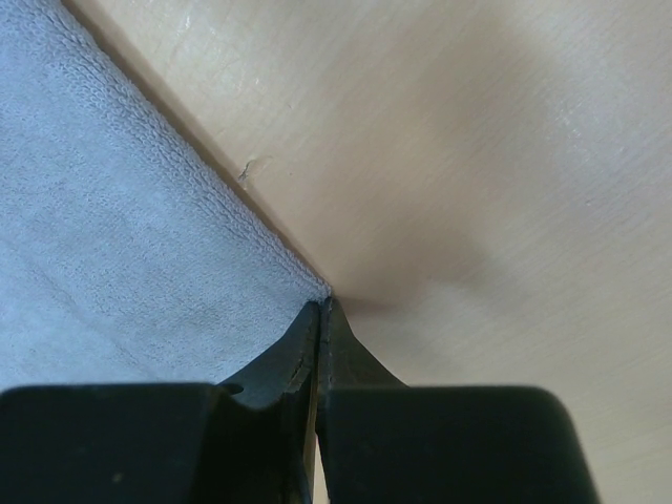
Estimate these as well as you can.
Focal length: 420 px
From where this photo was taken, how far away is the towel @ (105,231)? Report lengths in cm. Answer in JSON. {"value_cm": 14.5}
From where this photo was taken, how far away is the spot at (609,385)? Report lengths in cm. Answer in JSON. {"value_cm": 14.3}
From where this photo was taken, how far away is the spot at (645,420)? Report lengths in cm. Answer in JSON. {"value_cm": 14.7}
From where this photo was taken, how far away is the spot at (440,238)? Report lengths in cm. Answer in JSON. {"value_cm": 12.8}
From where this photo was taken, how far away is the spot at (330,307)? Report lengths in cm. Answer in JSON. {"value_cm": 13.3}
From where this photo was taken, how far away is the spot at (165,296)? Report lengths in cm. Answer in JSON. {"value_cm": 15.6}
